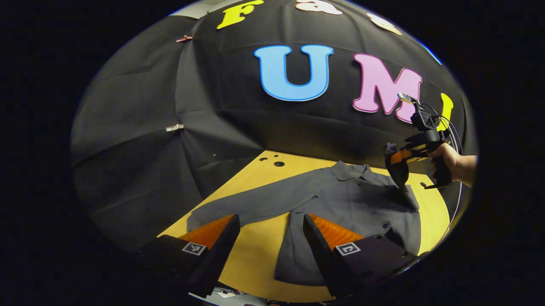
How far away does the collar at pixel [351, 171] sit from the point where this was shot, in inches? Estimated at 22.7 in.
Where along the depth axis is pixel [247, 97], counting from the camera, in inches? Depth: 24.1 in.
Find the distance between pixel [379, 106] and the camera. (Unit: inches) Roughly 15.8 in from the viewpoint.
